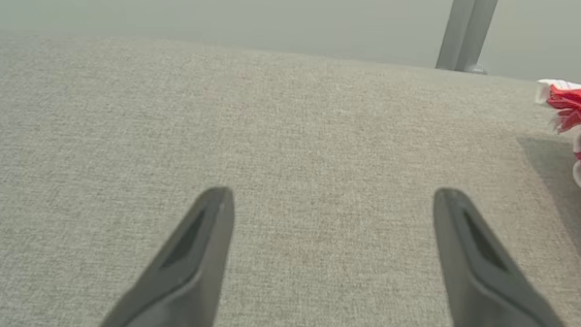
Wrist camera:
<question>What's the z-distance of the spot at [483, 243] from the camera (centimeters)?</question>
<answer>around 9.0 cm</answer>
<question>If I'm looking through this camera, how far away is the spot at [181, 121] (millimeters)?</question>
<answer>around 313 mm</answer>
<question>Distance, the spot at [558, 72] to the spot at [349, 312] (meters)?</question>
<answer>around 0.717 m</answer>
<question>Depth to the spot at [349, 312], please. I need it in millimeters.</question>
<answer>around 208 mm</answer>
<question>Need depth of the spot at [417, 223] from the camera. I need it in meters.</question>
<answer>around 0.254 m</answer>
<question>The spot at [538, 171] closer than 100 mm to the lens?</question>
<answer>no</answer>
